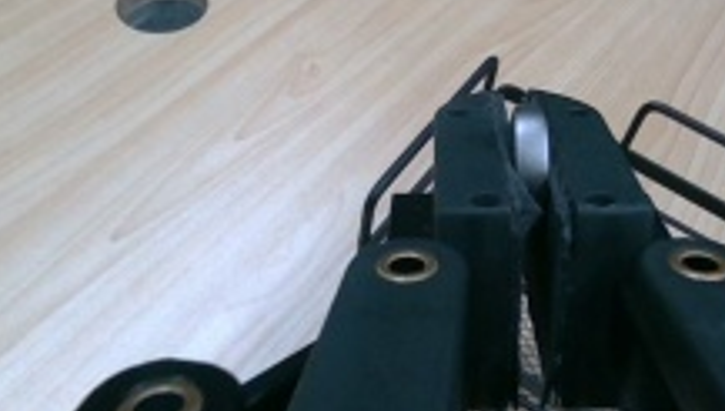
Q1. Find the distance between the silver utensil at pixel (529,135) and the camera.
A1. approx. 10.3 cm

Q2. I'd like to know the distance between the silver utensil at pixel (529,135) and the surface at (115,205).
A2. approx. 27.9 cm

Q3. Where along the depth axis is the surface at (182,202), counting from the camera?
A3. approx. 34.9 cm

Q4. How far off is the surface at (703,68) from the surface at (609,315)?
A4. approx. 38.8 cm

Q5. What is the depth value of the surface at (609,315)?
A5. approx. 8.5 cm

Q6. how far apart the surface at (482,175) and the surface at (496,38)
A6. approx. 35.1 cm

Q7. depth from camera for the surface at (115,205)
A7. approx. 34.7 cm

Q8. which is nearer, the surface at (703,68) or the surface at (482,175)
A8. the surface at (482,175)

